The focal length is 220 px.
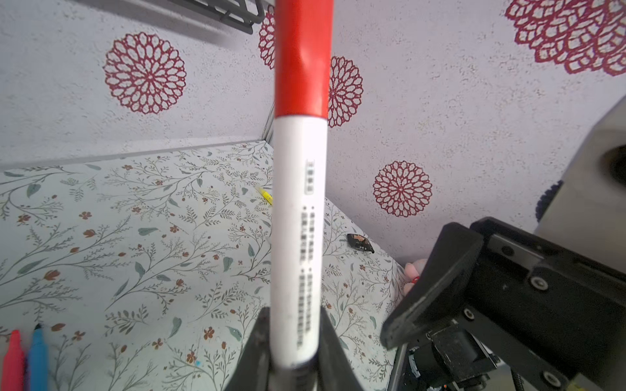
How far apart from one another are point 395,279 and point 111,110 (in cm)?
81.9

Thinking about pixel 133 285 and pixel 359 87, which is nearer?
pixel 133 285

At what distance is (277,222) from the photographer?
0.06 meters

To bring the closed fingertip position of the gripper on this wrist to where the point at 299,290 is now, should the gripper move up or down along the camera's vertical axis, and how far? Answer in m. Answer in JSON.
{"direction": "up", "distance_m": 0.025}

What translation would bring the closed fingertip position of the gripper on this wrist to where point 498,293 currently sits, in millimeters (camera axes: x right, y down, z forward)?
(126, 7, 41)

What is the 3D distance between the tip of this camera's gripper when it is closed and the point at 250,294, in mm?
356

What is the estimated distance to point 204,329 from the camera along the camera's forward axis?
1.131 feet

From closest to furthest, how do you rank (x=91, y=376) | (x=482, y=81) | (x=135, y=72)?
(x=91, y=376) < (x=135, y=72) < (x=482, y=81)

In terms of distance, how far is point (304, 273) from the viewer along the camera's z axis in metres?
0.06

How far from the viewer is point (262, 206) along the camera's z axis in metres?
0.61

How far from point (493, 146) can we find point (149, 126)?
87.0 centimetres

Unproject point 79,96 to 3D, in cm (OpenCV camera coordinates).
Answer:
(-42.5, -17.9, 43.3)

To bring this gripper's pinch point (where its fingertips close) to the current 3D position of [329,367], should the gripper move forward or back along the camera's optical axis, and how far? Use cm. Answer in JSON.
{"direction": "back", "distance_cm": 3.5}

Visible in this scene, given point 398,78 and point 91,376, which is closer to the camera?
point 91,376

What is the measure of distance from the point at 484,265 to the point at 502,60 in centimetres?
59.7

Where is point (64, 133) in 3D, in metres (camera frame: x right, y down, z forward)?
(-0.471, -0.115, 0.448)

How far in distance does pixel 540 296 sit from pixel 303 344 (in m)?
0.14

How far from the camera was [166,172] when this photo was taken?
1.772ft

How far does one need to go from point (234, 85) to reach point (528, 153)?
783 mm

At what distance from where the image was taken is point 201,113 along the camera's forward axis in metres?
0.66

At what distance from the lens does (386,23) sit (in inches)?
24.07

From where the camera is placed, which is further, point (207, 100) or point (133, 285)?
point (207, 100)

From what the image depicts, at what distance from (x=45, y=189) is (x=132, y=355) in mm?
324

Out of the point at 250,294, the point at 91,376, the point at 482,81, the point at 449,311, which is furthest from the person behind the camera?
the point at 482,81

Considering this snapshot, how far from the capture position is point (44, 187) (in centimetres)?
39.0

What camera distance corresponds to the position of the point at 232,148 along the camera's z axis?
746mm

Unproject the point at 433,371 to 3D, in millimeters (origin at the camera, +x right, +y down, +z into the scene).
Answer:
(264, 316, 415)
